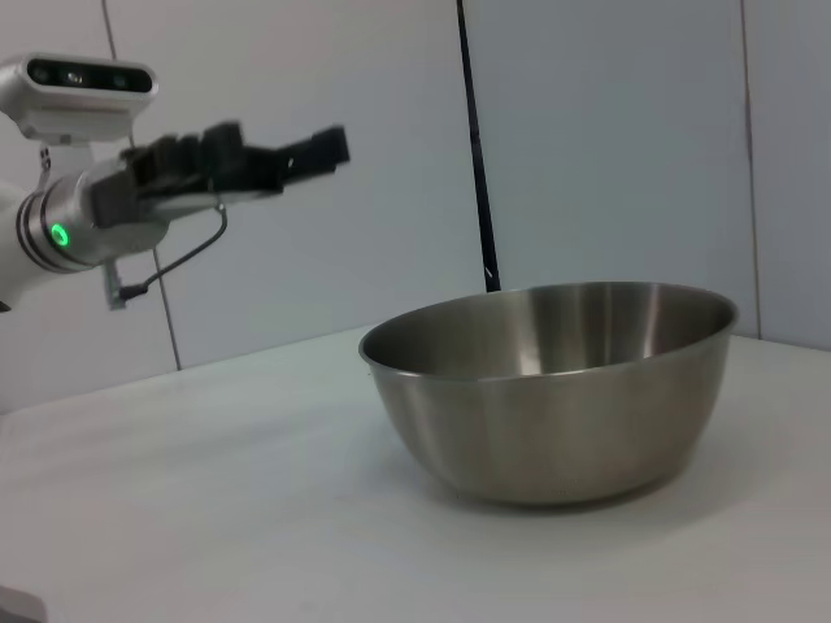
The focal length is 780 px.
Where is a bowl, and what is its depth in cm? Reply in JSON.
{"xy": [552, 395], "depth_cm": 39.4}
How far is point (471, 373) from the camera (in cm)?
59.7
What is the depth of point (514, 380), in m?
0.395
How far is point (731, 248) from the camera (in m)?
0.706
